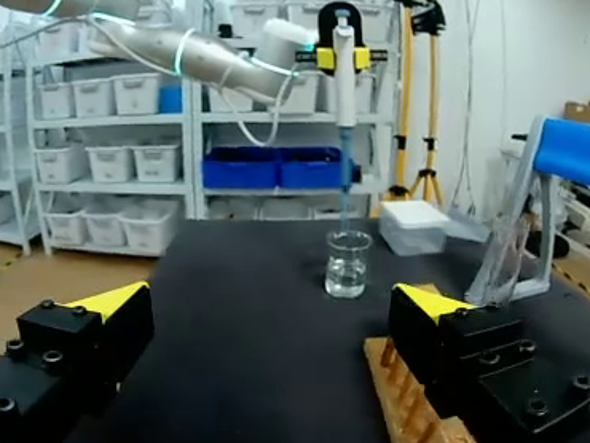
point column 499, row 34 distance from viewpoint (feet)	7
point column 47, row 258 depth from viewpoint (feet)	6
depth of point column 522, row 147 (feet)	6
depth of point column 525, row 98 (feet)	8
